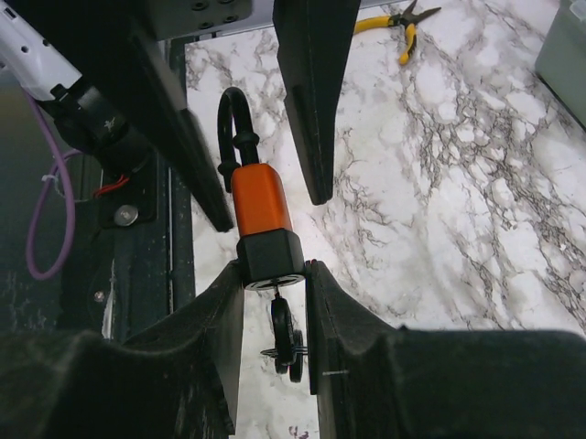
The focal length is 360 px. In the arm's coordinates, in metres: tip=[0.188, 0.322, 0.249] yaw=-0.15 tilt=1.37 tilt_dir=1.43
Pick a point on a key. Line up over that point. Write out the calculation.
Key: at (284, 329)
Spot straight below the gripper: (281, 269)
Gap right in the picture ≈ 0.002 m
Gap up in the picture ≈ -0.027 m
Picture right, in the arm's axes = (cos(yaw), sin(yaw)) = (cos(-0.15), sin(-0.15)) = (0.989, -0.149)
Picture up, in the arm's axes = (-sin(yaw), cos(yaw)) = (0.149, 0.989)
Move = gap right × picture right + gap up × picture up = 0.002 × (0.989, -0.149) + (-0.027) × (0.149, 0.989) = (-0.002, -0.027) m
New position = tip + move = (0.188, 0.322) + (-0.002, -0.027) = (0.186, 0.295) m
Length of the move = √((-0.002)² + (-0.027)²) = 0.027 m
Already lined up (within 0.02 m)? 0.027 ≥ 0.02, so no
